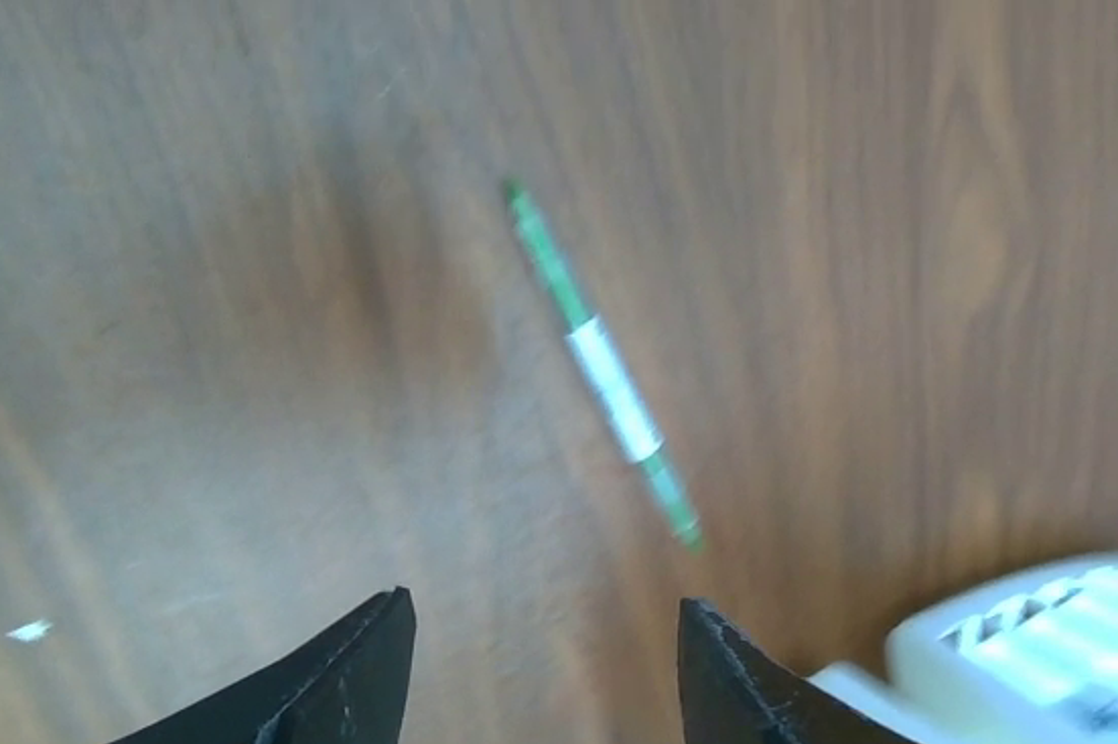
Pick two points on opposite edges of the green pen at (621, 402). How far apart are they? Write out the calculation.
Real size ≈ 13.9 cm
Opposite edges: (507, 180), (696, 548)
Size in the image = √((696 − 507)² + (548 − 180)²) = 414 px
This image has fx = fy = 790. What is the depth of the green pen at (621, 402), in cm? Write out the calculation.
Distance from the camera = focal length × real size ÷ size in the image = 790 × 13.9 ÷ 414 = 26.5 cm
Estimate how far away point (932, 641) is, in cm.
30.5
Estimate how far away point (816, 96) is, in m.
0.243
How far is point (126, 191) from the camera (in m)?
0.199
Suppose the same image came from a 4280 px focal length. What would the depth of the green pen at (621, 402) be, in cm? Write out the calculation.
Distance from the camera = focal length × real size ÷ size in the image = 4280 × 13.9 ÷ 414 = 143.7 cm
